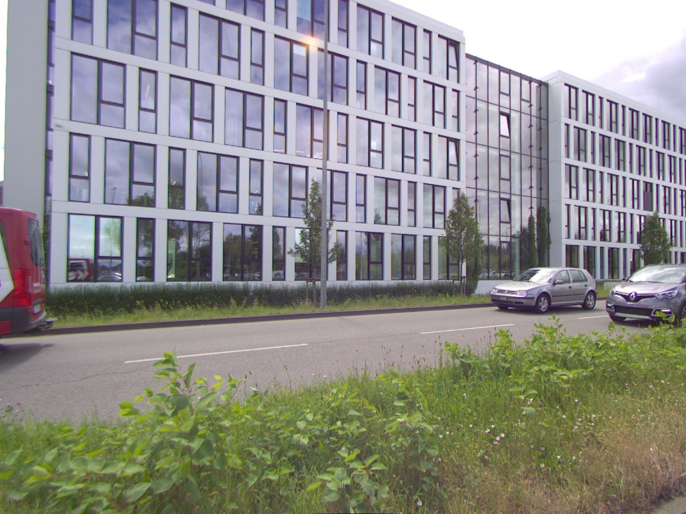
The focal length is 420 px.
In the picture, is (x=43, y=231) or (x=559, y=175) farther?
(x=559, y=175)

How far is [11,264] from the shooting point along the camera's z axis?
6770mm

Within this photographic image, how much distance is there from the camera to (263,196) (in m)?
23.7

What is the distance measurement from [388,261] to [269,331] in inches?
756

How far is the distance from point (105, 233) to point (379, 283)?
583 inches

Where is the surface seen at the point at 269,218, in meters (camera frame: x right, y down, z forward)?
(-4.11, -2.09, 23.84)

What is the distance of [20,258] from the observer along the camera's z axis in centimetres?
690

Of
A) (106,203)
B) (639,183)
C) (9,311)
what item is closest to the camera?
(9,311)

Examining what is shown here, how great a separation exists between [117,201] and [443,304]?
15938 mm

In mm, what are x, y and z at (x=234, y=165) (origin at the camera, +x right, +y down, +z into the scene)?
(-5842, -4753, 23117)

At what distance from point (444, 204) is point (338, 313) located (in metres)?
20.5

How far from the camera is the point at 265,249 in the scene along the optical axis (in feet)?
77.8

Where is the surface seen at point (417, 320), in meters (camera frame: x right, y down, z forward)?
(1.88, 1.54, 10.53)

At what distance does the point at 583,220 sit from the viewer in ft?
127

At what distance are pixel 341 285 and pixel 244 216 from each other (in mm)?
6639

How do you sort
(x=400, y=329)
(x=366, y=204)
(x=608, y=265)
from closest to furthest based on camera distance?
(x=400, y=329) → (x=366, y=204) → (x=608, y=265)

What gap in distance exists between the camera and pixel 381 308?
1294 cm

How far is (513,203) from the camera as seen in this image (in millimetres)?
35956

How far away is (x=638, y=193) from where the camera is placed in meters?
43.3

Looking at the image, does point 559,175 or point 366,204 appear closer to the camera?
point 366,204

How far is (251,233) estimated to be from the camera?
28955mm

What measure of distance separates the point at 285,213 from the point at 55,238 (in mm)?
17493

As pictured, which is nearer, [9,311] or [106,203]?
[9,311]
